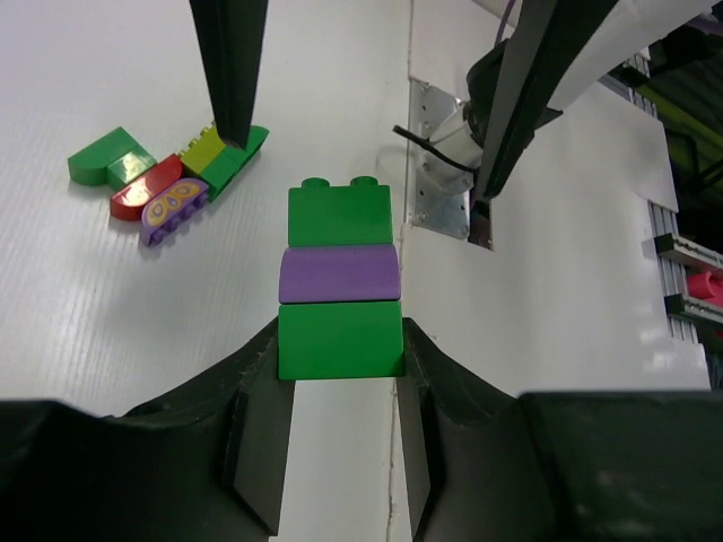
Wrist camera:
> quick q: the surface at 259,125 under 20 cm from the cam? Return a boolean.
false
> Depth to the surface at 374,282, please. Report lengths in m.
around 0.118 m
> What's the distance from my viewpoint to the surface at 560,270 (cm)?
around 60.2 cm
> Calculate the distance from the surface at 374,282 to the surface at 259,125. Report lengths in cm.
around 32.7 cm
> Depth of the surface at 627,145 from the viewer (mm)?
around 794 mm
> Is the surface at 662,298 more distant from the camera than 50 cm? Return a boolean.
true
